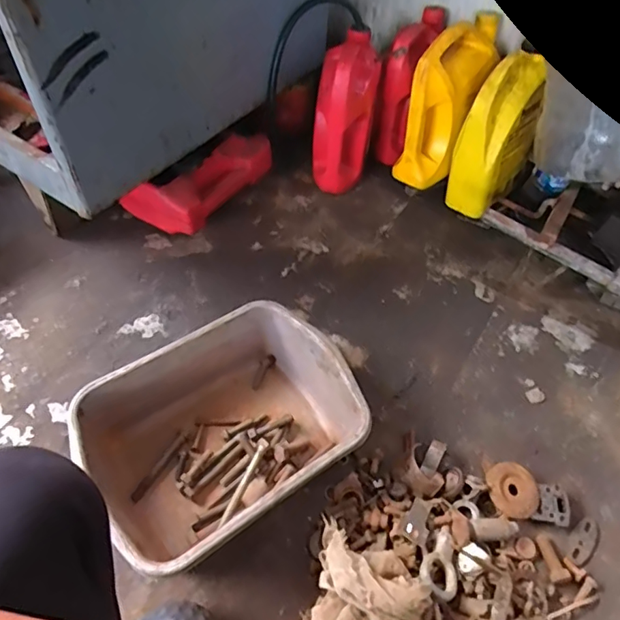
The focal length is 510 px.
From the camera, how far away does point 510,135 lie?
882 millimetres

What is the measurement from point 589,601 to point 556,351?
36.5 centimetres

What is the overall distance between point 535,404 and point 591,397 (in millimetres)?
91

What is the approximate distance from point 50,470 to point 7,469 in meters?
0.02

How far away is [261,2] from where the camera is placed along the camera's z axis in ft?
2.44

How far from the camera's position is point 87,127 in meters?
0.64

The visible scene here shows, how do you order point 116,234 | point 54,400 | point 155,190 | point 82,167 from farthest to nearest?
point 116,234, point 155,190, point 54,400, point 82,167

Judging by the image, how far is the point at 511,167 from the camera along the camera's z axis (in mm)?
950

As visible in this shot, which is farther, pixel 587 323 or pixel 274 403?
pixel 587 323

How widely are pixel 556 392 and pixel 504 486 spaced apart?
0.20m

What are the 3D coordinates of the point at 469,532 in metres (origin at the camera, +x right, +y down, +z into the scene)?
(0.199, 0.276, 0.649)

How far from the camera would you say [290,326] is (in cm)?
73.9

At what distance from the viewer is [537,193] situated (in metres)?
0.92

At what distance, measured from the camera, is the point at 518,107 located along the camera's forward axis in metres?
0.85

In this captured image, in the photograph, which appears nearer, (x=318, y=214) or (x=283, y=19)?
(x=283, y=19)

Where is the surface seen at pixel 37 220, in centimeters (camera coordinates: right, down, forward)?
(-50.6, -16.7, 94.9)

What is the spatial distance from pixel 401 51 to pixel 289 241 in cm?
38.6

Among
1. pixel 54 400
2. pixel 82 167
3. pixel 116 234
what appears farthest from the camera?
pixel 116 234

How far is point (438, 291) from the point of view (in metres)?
0.91

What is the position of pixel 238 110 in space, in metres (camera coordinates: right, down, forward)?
(-0.122, -0.339, 0.851)

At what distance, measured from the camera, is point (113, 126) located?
0.67 meters

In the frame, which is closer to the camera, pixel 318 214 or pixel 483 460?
pixel 483 460

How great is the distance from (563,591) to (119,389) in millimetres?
612
